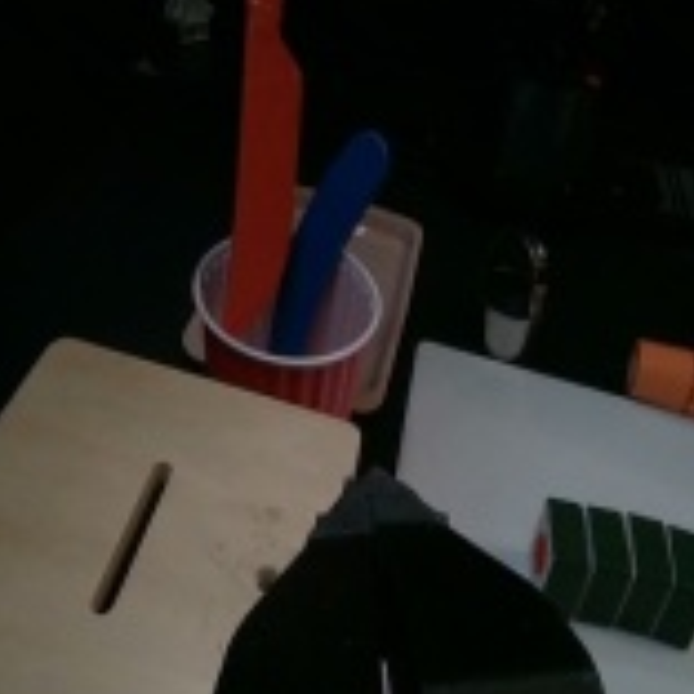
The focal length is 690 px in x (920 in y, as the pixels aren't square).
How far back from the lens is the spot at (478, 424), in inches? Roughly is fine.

I'd say 21 in.

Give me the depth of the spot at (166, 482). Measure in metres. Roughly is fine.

Close to 0.30 m.

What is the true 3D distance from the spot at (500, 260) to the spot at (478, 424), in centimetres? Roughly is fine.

It's about 13 cm.

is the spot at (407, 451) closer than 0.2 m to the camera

No

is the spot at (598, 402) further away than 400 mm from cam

Yes

